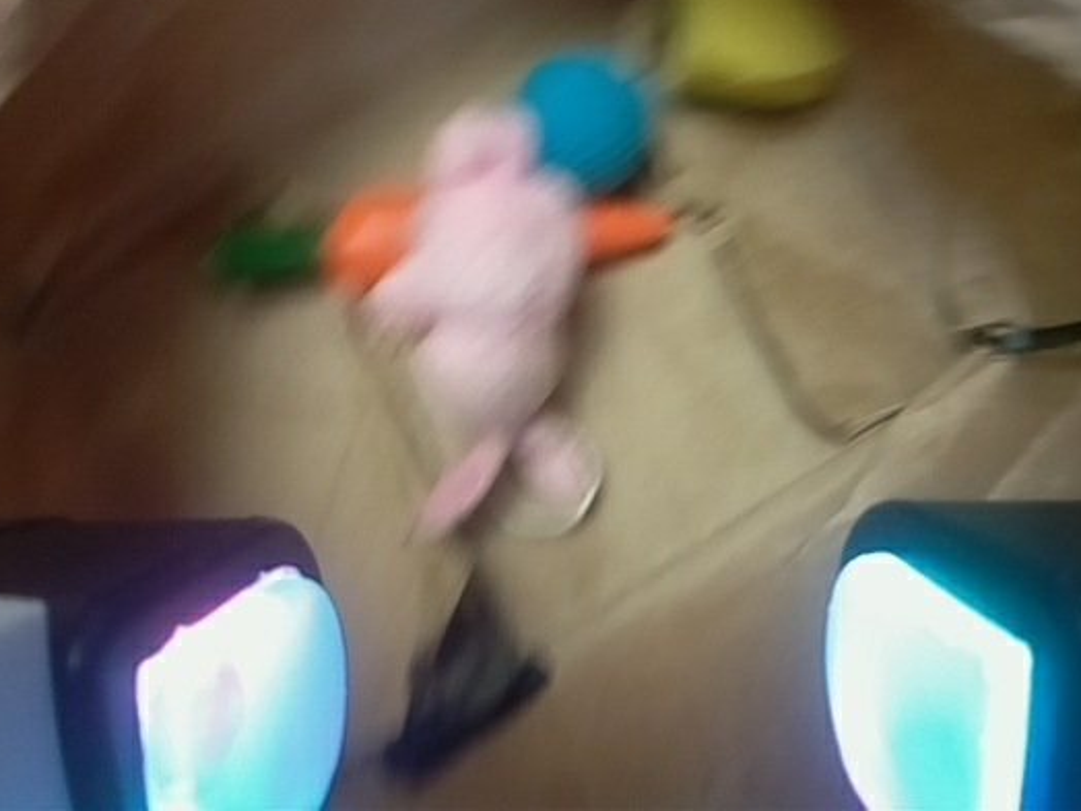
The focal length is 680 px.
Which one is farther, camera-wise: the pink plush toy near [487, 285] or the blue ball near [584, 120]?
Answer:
blue ball
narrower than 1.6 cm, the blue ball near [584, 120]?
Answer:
no
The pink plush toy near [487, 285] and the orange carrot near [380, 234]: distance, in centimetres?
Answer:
4.6
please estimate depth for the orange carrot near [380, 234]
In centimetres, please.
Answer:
18.2
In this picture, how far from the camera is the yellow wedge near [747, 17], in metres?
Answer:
0.181
